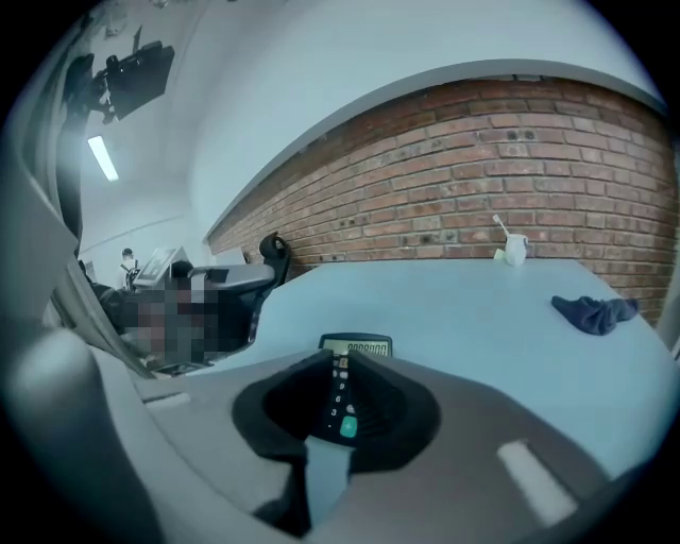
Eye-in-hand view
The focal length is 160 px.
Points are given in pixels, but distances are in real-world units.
point (475, 274) → point (207, 167) length ... 262 centimetres.
point (393, 231) → point (486, 219) length ... 38 centimetres.
point (213, 213) → point (449, 250) length ... 245 centimetres.
front-most of point (393, 231), point (486, 219) ... Point (486, 219).
point (413, 179) camera distance ... 56 centimetres.
point (449, 250) vs point (213, 213) nearer ... Point (449, 250).
point (207, 167) distance to camera ... 142 centimetres.
point (475, 274) observed depth ... 42 centimetres.
